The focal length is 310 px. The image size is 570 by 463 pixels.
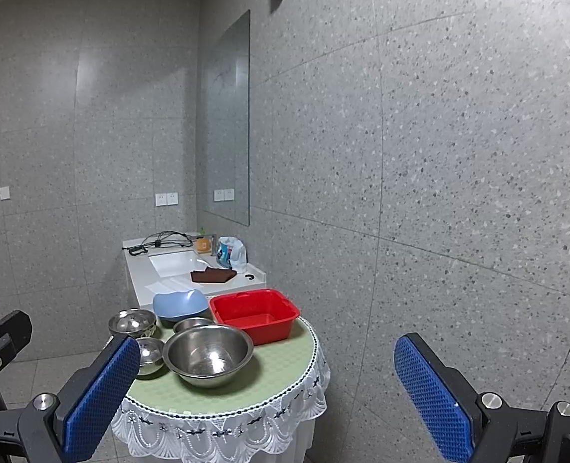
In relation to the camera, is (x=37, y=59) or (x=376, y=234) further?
(x=37, y=59)

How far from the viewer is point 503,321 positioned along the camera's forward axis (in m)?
0.523

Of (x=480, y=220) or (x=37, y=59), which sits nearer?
(x=480, y=220)

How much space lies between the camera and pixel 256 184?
144.2 centimetres

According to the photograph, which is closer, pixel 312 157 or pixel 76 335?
pixel 312 157

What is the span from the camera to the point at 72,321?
1.884m

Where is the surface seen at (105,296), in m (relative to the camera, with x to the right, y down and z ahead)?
(-1.376, 0.493, 2.022)

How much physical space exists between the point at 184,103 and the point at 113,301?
1635mm

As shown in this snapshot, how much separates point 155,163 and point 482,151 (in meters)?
2.102

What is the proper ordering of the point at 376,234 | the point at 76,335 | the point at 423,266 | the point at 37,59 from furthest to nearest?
the point at 76,335, the point at 37,59, the point at 376,234, the point at 423,266

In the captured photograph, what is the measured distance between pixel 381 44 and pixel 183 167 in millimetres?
1831

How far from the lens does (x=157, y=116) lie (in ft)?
6.654

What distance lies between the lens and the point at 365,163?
85.5 centimetres

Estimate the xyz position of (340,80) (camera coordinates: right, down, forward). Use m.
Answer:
(0.182, -0.482, 0.885)

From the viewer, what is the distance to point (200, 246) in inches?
77.38

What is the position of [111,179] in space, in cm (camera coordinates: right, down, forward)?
(-123.8, -39.0, 193.2)

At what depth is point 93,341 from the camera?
1.995 metres

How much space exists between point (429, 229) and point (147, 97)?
2.111 metres

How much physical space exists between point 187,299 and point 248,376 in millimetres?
388

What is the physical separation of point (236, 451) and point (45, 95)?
7.814ft

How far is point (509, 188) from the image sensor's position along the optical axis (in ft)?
1.640

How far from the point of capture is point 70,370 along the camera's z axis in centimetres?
170.2

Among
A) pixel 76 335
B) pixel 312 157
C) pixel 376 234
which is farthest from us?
pixel 76 335
